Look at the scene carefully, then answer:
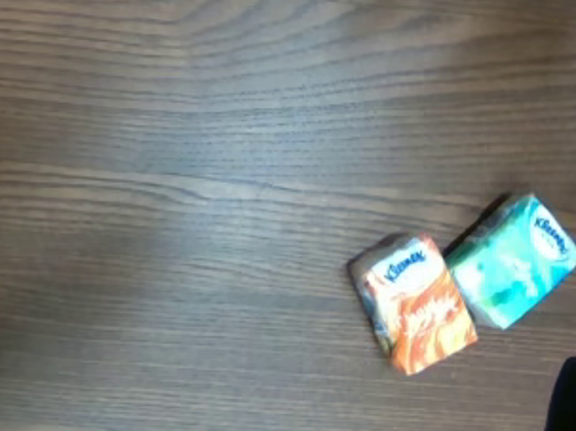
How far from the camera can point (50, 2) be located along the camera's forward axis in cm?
36.1

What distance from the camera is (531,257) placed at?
0.416 metres

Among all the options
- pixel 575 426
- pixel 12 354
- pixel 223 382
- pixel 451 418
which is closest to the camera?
pixel 575 426

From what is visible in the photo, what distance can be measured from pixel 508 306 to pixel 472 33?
18.0 cm

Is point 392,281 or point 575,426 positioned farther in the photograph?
point 392,281

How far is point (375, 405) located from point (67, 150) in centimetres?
26.0

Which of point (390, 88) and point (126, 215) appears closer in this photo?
point (126, 215)

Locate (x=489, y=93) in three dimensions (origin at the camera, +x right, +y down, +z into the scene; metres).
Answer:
(0.133, -0.083, 0.438)

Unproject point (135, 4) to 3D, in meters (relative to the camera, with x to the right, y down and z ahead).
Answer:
(-0.096, -0.134, 0.375)

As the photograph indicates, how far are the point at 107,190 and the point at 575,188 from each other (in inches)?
12.45

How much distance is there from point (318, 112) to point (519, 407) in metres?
0.242

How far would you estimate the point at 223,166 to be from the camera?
394 mm

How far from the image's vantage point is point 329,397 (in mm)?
421

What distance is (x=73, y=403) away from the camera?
37.8 centimetres

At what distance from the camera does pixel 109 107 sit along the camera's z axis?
0.374m

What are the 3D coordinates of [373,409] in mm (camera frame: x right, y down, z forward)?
(53, 127, 429)

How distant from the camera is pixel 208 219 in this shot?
0.394 metres

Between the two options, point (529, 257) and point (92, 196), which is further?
point (529, 257)

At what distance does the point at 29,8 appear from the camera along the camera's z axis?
1.174 ft

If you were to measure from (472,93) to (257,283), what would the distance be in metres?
0.192

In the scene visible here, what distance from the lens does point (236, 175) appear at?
0.397 m

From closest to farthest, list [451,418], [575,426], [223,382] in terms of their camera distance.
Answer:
[575,426] → [223,382] → [451,418]

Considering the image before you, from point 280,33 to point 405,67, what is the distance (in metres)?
0.087
